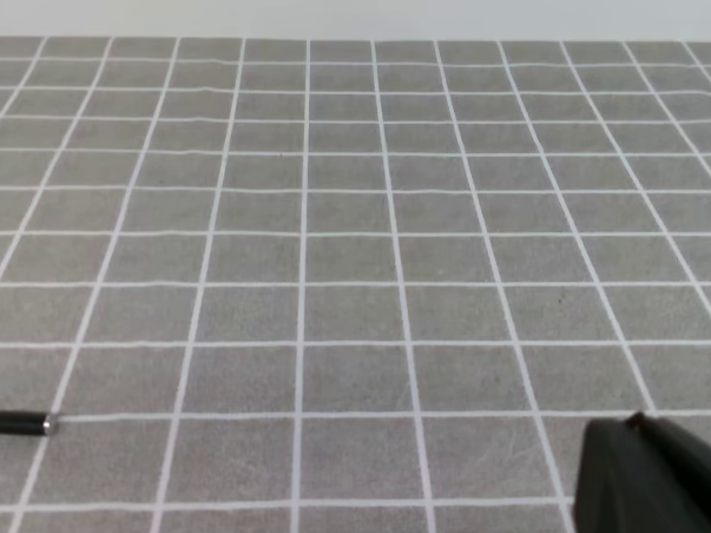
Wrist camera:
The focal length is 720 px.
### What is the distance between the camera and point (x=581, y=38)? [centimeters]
64.0 centimeters.

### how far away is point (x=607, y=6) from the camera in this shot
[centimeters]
62.2 centimeters.

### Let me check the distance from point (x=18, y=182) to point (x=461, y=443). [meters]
0.303 meters.

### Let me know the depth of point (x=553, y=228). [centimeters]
42.3 centimeters.

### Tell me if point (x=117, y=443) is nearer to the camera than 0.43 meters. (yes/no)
Yes.

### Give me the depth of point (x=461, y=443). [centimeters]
29.8 centimeters.

